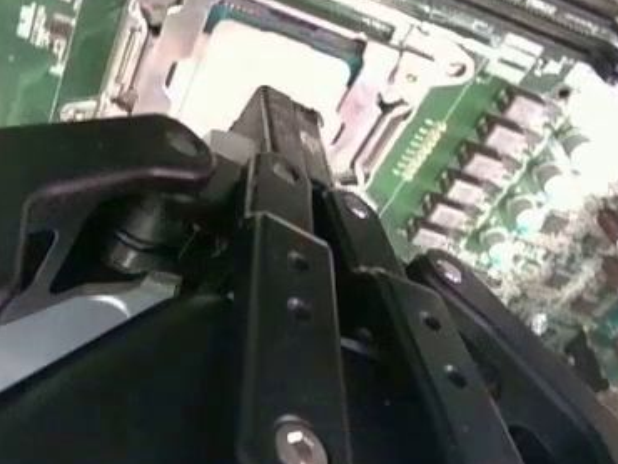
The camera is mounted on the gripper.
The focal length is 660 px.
Along the viewing direction, how far away is the cpu at column 259, row 64? Answer in a sentence.
Answer:
From where the picture was taken, the cpu at column 259, row 64 is about 174 mm away.
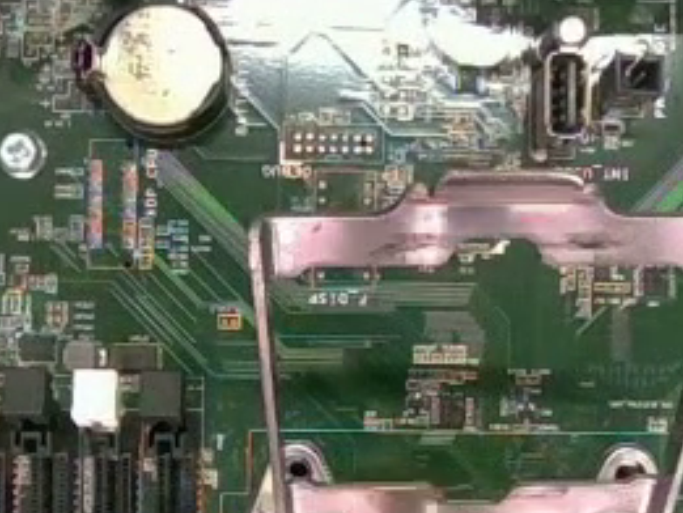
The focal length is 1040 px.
Along the viewing direction, how far away is the spot at pixel column 545, row 6? Answer in a sentence.
Answer:
From where the picture was taken, the spot at pixel column 545, row 6 is about 181 mm away.
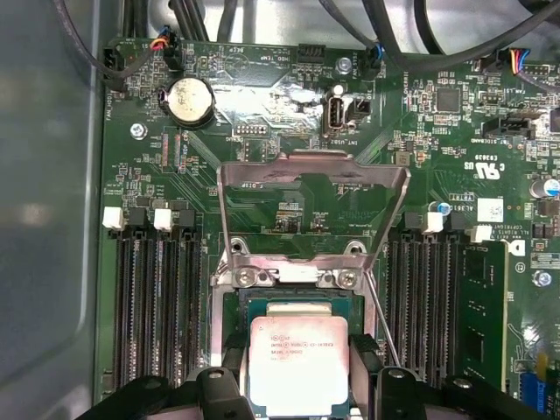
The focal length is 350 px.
Along the viewing direction, how far away is the socket at column 231, row 317? Answer in a sentence.
Answer:
From where the picture was taken, the socket at column 231, row 317 is about 159 mm away.
